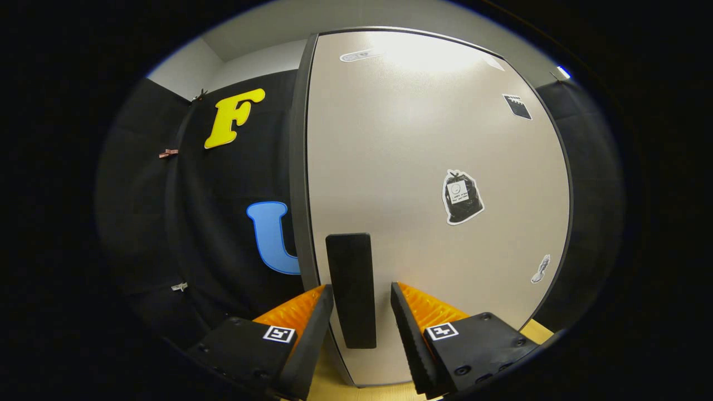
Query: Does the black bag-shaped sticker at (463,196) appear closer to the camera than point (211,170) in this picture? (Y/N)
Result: Y.
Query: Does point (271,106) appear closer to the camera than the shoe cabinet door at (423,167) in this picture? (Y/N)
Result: N.
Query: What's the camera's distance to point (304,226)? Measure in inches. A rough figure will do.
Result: ~6 inches.
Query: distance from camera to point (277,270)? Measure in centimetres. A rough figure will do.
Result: ~56 centimetres.
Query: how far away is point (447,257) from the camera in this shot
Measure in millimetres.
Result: ~147 millimetres.
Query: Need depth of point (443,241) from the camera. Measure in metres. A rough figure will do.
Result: ~0.15 metres.
